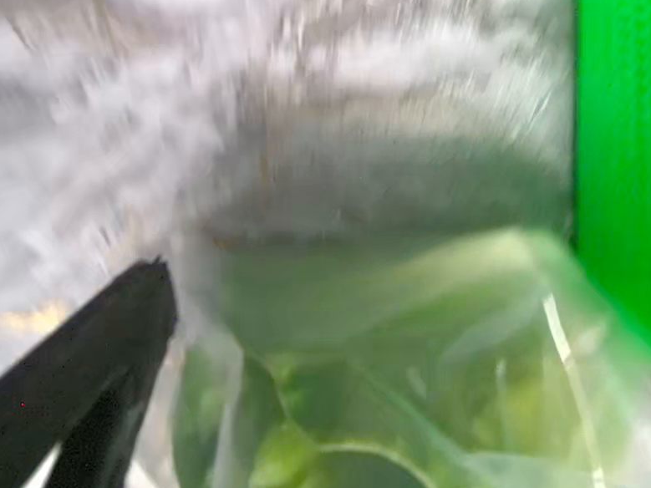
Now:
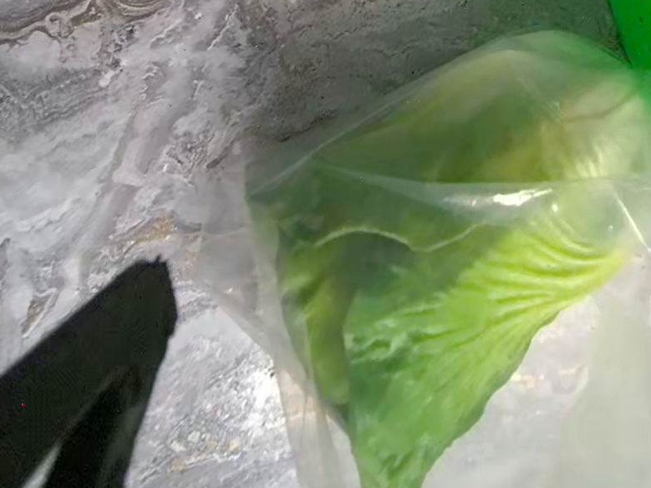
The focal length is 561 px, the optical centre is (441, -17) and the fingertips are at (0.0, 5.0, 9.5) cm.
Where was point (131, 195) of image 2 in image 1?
[30, 264]
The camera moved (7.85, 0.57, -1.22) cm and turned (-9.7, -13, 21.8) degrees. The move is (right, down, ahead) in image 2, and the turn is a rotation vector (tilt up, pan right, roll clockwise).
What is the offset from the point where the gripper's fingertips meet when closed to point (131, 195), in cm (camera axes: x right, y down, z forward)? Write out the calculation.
Same point in image 1: (30, 264)
Lens distortion: small
Without the rotation = (30, 264) rotated by (9.7, 13, -21.8) degrees = (310, 219)
Shift in x = 310 − 131 = 179 px
Pixels from centre = 310 − 441 = -131 px
Depth = (focal length × move right − pixels from centre × move ahead) ÷ shift = (561 × 7.85 − (-131) × (-1.22)) ÷ 179 = (4403.85 − 159.82) ÷ 179 = 4244.03 ÷ 179 = 23.7 cm
Right of the camera ≈ -13.1 cm
Down from the camera ≈ 8.4 cm
From the fingertips = (right, down, depth) − fingertips = (-13.1, 8.4, 23.7) − (0.0, 5.0, 9.5) = (-13.1, 3.4, 14.2) cm
Between the fingers? no
